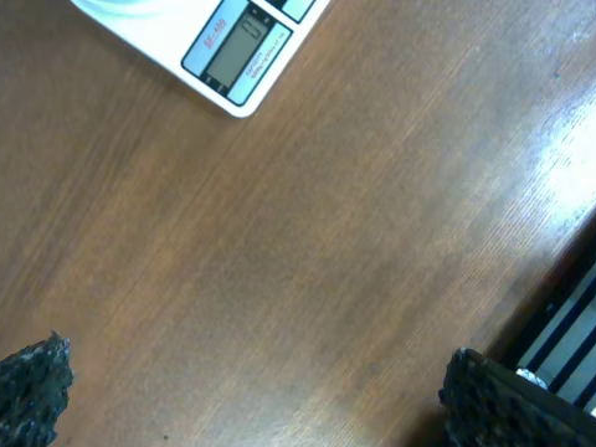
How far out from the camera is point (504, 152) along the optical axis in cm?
31.1

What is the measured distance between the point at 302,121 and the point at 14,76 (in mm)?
237

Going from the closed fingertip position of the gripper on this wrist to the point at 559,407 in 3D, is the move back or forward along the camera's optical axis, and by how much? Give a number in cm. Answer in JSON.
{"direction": "back", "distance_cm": 2.4}

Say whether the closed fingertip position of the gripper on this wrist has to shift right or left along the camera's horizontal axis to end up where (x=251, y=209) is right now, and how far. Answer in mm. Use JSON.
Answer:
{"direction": "left", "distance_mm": 27}

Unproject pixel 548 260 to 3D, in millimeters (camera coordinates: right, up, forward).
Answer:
(185, -27, 313)

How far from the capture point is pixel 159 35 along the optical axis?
0.284 m

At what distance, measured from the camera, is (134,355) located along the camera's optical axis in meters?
0.311

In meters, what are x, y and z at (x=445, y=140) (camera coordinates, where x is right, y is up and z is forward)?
(0.109, 0.062, 0.310)

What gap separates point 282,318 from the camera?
0.312m

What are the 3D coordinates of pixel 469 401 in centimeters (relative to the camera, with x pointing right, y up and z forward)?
(3.8, -4.0, 9.2)

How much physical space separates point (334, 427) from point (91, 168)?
0.280 m

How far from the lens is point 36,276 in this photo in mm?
310

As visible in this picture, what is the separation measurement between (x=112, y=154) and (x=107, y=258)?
0.273 ft

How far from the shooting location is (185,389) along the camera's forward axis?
0.312 m

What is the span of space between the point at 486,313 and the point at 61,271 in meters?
0.333

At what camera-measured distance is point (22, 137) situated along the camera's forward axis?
0.308 metres

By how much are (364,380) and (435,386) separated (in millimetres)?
53

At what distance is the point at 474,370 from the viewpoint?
0.091 metres

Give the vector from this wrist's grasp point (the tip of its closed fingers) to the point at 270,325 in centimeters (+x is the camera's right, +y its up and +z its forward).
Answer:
(-1.3, -4.5, 21.7)

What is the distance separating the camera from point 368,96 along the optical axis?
30.9cm

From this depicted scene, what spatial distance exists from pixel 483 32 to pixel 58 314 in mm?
395

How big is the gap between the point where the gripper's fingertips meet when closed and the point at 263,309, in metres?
0.220
